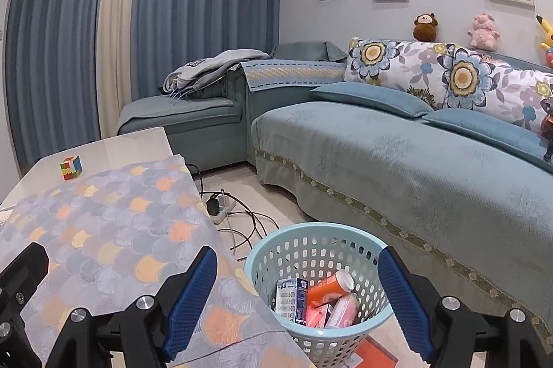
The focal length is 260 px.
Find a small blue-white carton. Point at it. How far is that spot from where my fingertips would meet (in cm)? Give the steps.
Where the fingertips would meet: pixel (302, 258), depth ~ 12.9 cm
Small blue-white carton: pixel (291, 298), depth ~ 47.3 cm
Ahead = object depth - fingertip depth = 47.3 - 12.9 = 34.4 cm
Right of the fingertips ~ -1.8 cm
Down from the fingertips ~ 18.3 cm
Total distance = sqrt(ahead**2 + right**2 + down**2) = sqrt(34.4**2 + (-1.8)**2 + 18.3**2) = 39.0 cm
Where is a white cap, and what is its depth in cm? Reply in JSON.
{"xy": [345, 280], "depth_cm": 50.8}
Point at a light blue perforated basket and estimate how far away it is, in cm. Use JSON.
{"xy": [288, 250], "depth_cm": 52.0}
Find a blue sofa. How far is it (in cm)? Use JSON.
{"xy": [446, 183], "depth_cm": 57.5}
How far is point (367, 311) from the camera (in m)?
0.49
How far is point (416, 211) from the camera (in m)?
0.66
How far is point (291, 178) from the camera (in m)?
1.16
